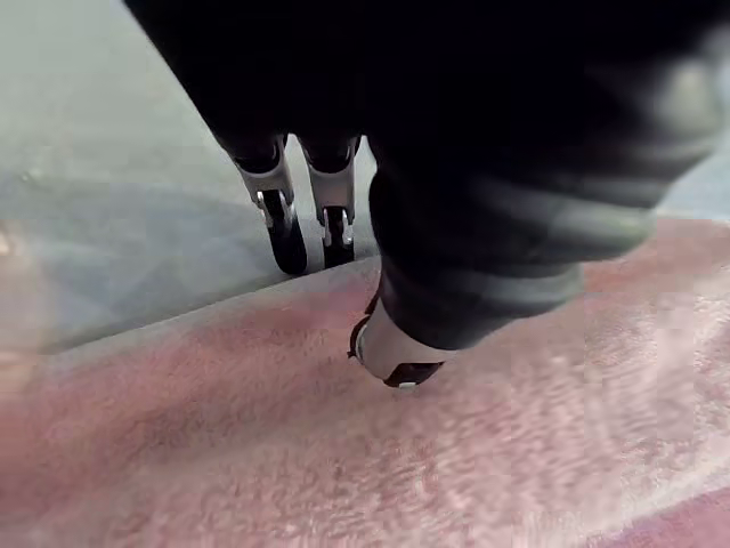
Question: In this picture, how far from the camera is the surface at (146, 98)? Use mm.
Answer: 154 mm.

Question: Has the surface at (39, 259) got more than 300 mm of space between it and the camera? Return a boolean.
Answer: False

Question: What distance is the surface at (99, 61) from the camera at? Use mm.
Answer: 154 mm.

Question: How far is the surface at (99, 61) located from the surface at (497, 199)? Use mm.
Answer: 193 mm.

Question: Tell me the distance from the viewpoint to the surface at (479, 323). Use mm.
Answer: 79 mm.

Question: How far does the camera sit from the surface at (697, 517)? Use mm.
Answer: 104 mm.

